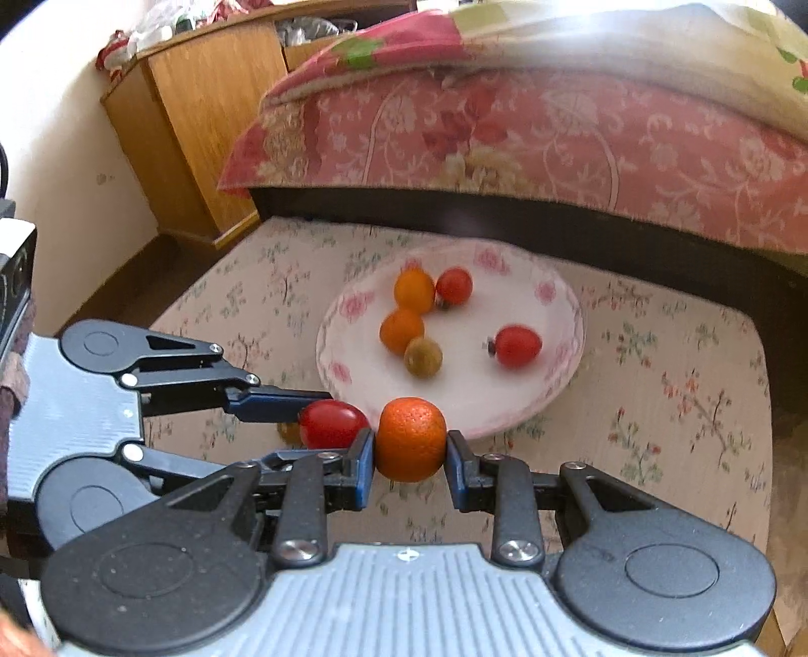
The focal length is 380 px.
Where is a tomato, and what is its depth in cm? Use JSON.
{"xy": [331, 423], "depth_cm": 17.1}
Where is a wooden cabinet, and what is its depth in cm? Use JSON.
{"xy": [202, 111], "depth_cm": 61.5}
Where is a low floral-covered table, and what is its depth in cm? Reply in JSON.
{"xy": [682, 394], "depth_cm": 20.3}
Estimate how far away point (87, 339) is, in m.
0.125
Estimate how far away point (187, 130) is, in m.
0.606
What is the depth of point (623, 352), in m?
0.237
